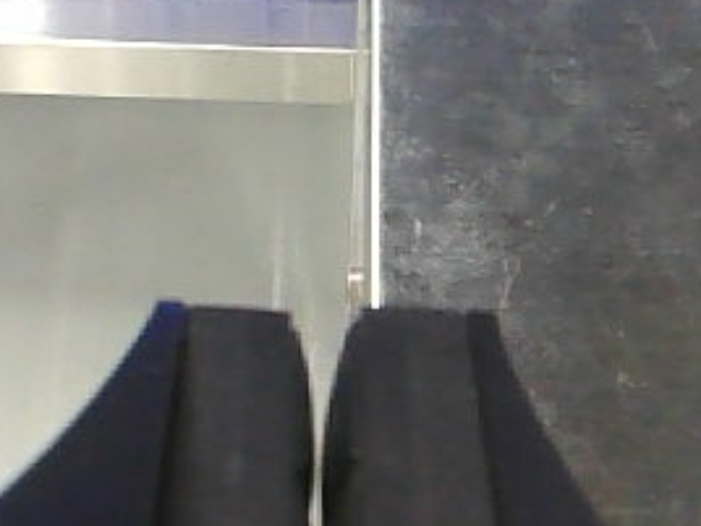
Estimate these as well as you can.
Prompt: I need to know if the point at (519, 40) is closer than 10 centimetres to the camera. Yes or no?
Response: no

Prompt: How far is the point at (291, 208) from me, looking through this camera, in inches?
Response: 47.4 inches

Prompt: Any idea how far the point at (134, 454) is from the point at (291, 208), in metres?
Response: 1.112 metres

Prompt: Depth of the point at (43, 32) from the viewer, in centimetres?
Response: 77.2 centimetres

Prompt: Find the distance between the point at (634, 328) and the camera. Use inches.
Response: 10.2 inches

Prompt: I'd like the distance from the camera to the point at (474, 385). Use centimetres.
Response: 10.7 centimetres

